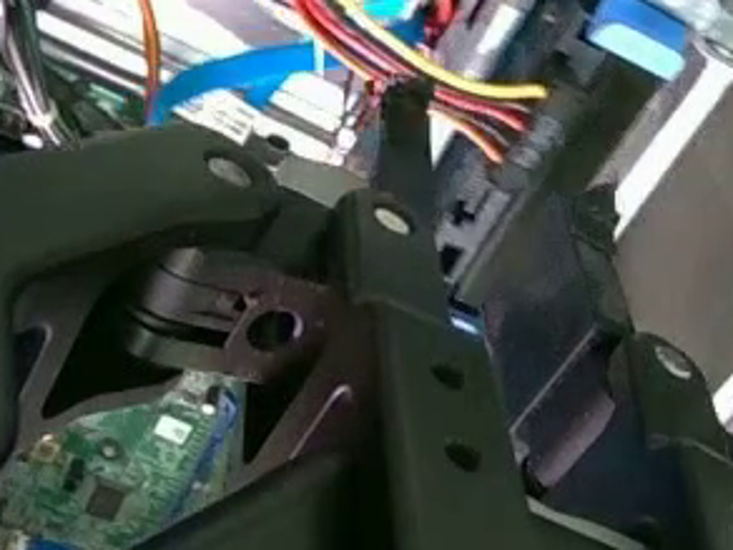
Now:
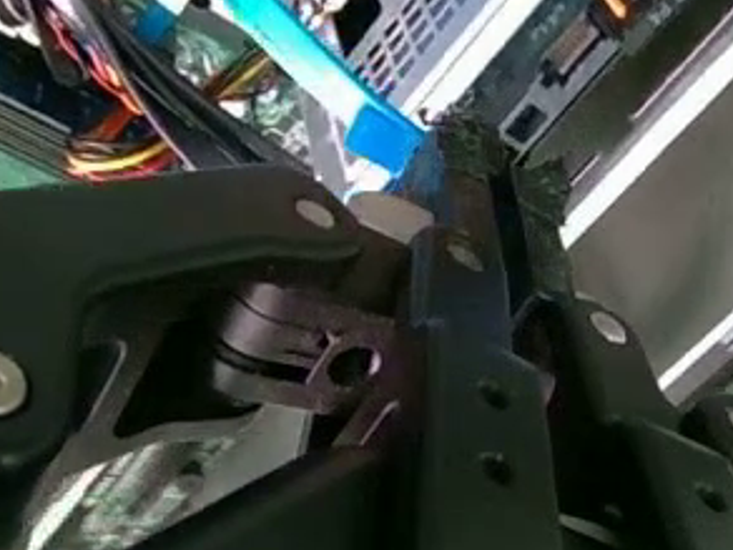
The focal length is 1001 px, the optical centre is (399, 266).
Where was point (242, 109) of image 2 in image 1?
hidden
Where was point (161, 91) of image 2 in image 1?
hidden
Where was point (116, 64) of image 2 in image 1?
hidden
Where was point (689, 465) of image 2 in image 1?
on the gripper
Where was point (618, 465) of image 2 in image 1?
on the gripper
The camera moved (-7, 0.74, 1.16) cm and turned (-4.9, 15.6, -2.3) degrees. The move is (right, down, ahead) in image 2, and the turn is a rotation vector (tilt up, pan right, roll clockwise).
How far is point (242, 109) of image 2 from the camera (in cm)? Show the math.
Match in image 1: hidden, so can't triangulate
Depth ≈ 27.0 cm
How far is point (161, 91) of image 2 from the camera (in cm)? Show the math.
Match in image 1: hidden, so can't triangulate
Depth ≈ 25.1 cm
